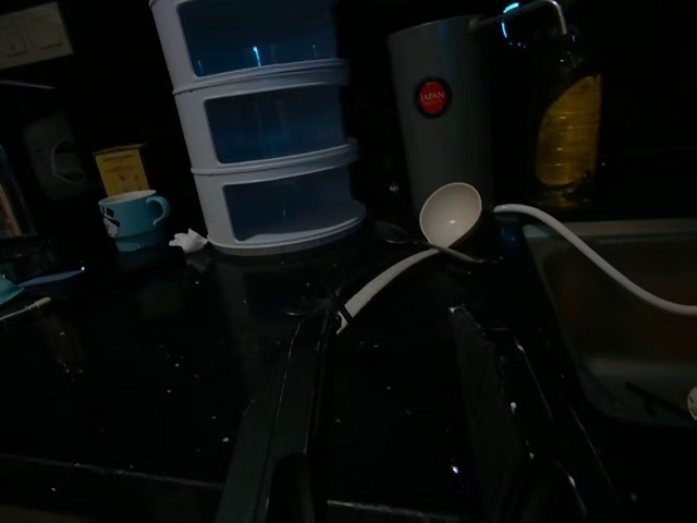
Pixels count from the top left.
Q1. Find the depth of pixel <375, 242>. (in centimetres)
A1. roughly 53.1 centimetres

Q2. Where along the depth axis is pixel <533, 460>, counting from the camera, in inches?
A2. roughly 2.5 inches

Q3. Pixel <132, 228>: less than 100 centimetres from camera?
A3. yep

